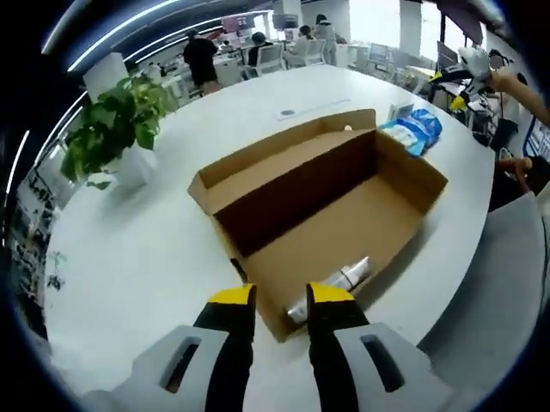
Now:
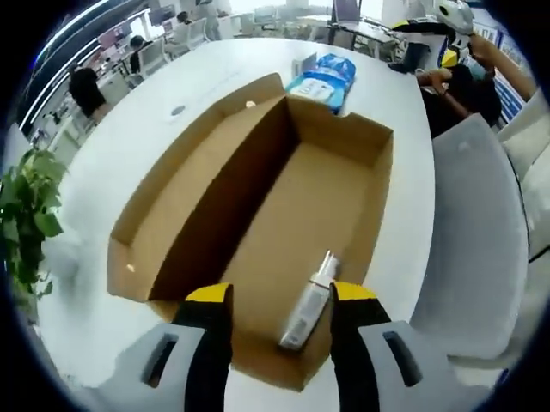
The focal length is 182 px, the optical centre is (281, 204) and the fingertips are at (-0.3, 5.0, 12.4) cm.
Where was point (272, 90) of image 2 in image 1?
[367, 123]
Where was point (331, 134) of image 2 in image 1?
[402, 174]
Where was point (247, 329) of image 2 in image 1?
[274, 291]
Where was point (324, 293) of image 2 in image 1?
[347, 286]
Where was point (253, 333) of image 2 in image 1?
[276, 297]
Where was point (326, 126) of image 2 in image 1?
[400, 166]
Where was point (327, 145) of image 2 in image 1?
[396, 184]
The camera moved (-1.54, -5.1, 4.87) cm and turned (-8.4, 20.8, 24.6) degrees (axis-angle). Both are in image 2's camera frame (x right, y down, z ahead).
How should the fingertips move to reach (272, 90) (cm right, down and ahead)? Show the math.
Match in image 1: (367, 123)
Lens distortion: too large to triangulate
Depth by eye ≈ 22.6 cm
Right of the camera ≈ -1.3 cm
Down from the camera ≈ -16.5 cm
From the fingertips = (right, down, depth) − fingertips = (-1.3, -16.5, 22.6) − (-0.3, 5.0, 12.4) = (-1.0, -21.5, 10.2) cm
Would closing now pinch that exact spot? no
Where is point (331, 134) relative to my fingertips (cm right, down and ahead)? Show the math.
Match in image 1: (402, 174)
Lens distortion: too large to triangulate
Depth by eye ≈ 24.2 cm
Right of the camera ≈ 7.1 cm
Down from the camera ≈ -10.1 cm
From the fingertips = (right, down, depth) − fingertips = (7.1, -10.1, 24.2) − (-0.3, 5.0, 12.4) = (7.4, -15.1, 11.8) cm
Would closing now pinch that exact spot? no
